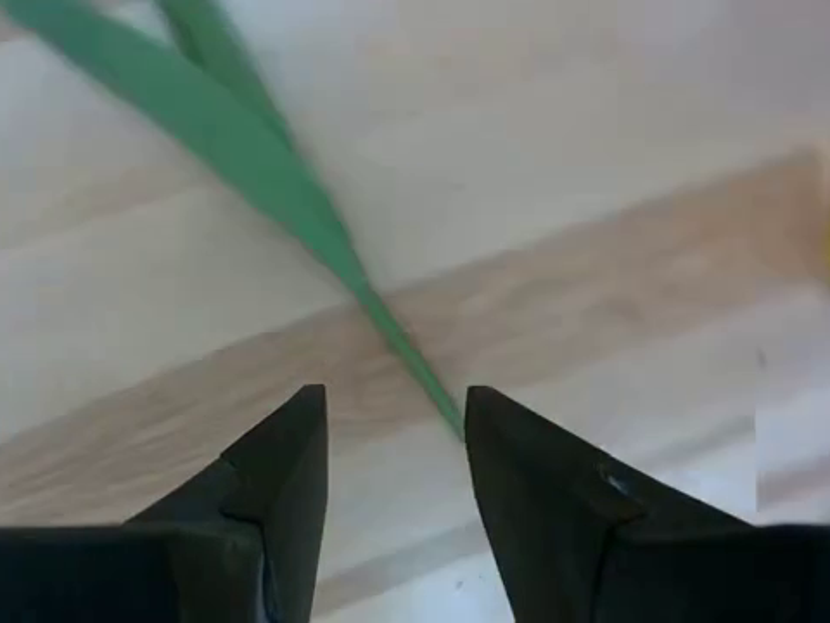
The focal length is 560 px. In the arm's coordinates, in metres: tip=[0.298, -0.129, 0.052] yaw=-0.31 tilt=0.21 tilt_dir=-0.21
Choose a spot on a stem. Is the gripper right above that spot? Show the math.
Stem: pixel (383, 326)
Spot straight below the gripper: (339, 317)
Offset right in the image ≈ 0.014 m
Offset up in the image ≈ -0.004 m
Image right, in the arm's axes = (cos(yaw), sin(yaw)) = (cos(-0.31), sin(-0.31)) = (0.952, -0.305)
Image up, in the arm's axes = (-sin(yaw), cos(yaw)) = (0.305, 0.952)
Move = offset right * image right + offset up * image up = 0.014 * (0.952, -0.305) + (-0.004) * (0.305, 0.952) = (0.012, -0.008) m
New position = tip + move = (0.298, -0.129) + (0.012, -0.008) = (0.310, -0.137) m
Distance to move = sqrt(0.012^2 + (-0.008)^2) = 0.014 m
Lined up (within 0.02 m)? 0.014 < 0.02, so yes
